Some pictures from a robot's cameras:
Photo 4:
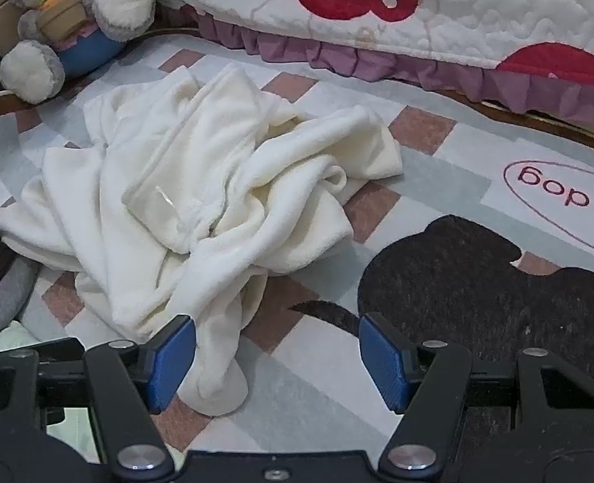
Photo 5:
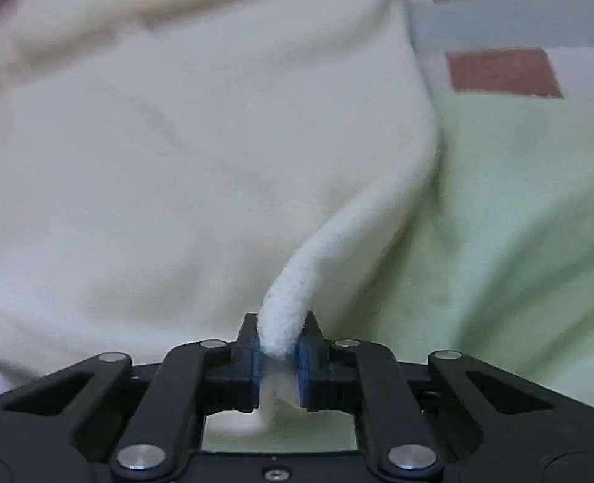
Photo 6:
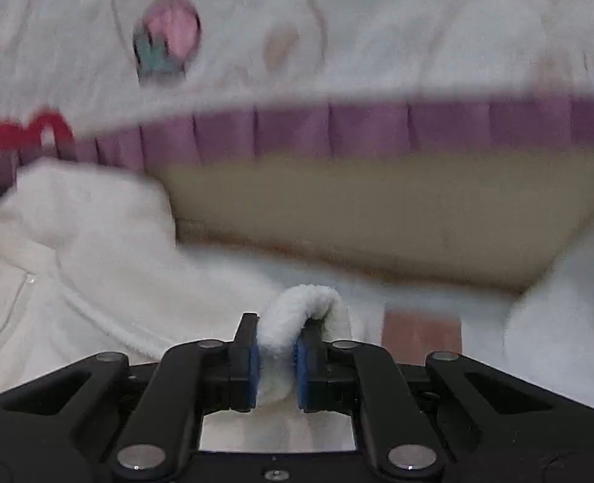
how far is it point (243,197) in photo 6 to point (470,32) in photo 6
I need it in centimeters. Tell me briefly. I get 24.4 cm.
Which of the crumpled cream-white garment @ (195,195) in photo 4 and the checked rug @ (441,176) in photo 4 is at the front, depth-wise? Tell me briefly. Going with the crumpled cream-white garment.
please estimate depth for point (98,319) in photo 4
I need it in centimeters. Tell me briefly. It's roughly 44.6 cm from the lens.
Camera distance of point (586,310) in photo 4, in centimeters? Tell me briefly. Approximately 33.3 cm.
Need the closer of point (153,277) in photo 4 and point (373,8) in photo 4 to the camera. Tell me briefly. Point (153,277) in photo 4, I think.
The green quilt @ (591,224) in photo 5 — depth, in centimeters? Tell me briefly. Its depth is about 14.8 cm.
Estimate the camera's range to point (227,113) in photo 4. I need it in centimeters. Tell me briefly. Somewhere near 41.8 cm.
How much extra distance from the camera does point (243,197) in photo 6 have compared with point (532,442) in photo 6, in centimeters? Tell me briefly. By about 36.2 cm.
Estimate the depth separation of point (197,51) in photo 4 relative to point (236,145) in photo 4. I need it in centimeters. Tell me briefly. Close to 32.4 cm.
